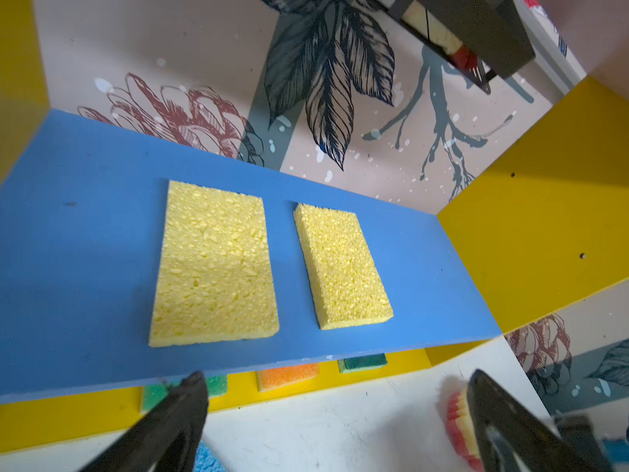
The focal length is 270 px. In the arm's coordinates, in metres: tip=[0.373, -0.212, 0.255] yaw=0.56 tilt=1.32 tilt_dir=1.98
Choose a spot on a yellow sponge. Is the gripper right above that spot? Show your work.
Yellow sponge: at (216, 289)
Where the gripper would land: (247, 441)
Gap right in the image ≈ -0.043 m
Gap up in the image ≈ 0.073 m
Image right, in the arm's axes = (cos(yaw), sin(yaw)) = (cos(0.56), sin(0.56)) = (0.847, 0.531)
Image up, in the arm's axes = (-sin(yaw), cos(yaw)) = (-0.531, 0.847)
Move = gap right · image right + gap up · image up = -0.043 · (0.847, 0.531) + 0.073 · (-0.531, 0.847) = (-0.075, 0.039) m
Target = tip + move = (0.373, -0.212) + (-0.075, 0.039) = (0.298, -0.173) m
Length of the move = √((-0.075)² + 0.039²) = 0.085 m
Lined up (within 0.02 m)? 0.085 ≥ 0.02, so no
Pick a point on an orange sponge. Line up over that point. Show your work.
Orange sponge: at (273, 379)
Where the gripper would land: (247, 441)
Gap right in the image ≈ 0.047 m
Gap up in the image ≈ 0.072 m
Image right, in the arm's axes = (cos(yaw), sin(yaw)) = (cos(0.56), sin(0.56)) = (0.847, 0.531)
Image up, in the arm's axes = (-sin(yaw), cos(yaw)) = (-0.531, 0.847)
Move = gap right · image right + gap up · image up = 0.047 · (0.847, 0.531) + 0.072 · (-0.531, 0.847) = (0.002, 0.086) m
Target = tip + move = (0.373, -0.212) + (0.002, 0.086) = (0.375, -0.126) m
Length of the move = √(0.002² + 0.086²) = 0.086 m
Lined up before moving (within 0.02 m)? 0.086 ≥ 0.02, so no
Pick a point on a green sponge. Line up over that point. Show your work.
Green sponge: at (352, 366)
Where the gripper would land: (247, 441)
Gap right in the image ≈ 0.150 m
Gap up in the image ≈ 0.103 m
Image right, in the arm's axes = (cos(yaw), sin(yaw)) = (cos(0.56), sin(0.56)) = (0.847, 0.531)
Image up, in the arm's axes = (-sin(yaw), cos(yaw)) = (-0.531, 0.847)
Move = gap right · image right + gap up · image up = 0.150 · (0.847, 0.531) + 0.103 · (-0.531, 0.847) = (0.072, 0.167) m
Target = tip + move = (0.373, -0.212) + (0.072, 0.167) = (0.445, -0.045) m
Length of the move = √(0.072² + 0.167²) = 0.182 m
Lined up before moving (within 0.02 m)? 0.182 ≥ 0.02, so no
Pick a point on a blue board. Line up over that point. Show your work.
Blue board: at (61, 248)
Where the gripper would land: (247, 441)
Gap right in the image ≈ -0.134 m
Gap up in the image ≈ 0.079 m
Image right, in the arm's axes = (cos(yaw), sin(yaw)) = (cos(0.56), sin(0.56)) = (0.847, 0.531)
Image up, in the arm's axes = (-sin(yaw), cos(yaw)) = (-0.531, 0.847)
Move = gap right · image right + gap up · image up = -0.134 · (0.847, 0.531) + 0.079 · (-0.531, 0.847) = (-0.155, -0.004) m
Target = tip + move = (0.373, -0.212) + (-0.155, -0.004) = (0.218, -0.216) m
Length of the move = √((-0.155)² + (-0.004)²) = 0.155 m
Lined up before moving (within 0.02 m)? 0.155 ≥ 0.02, so no
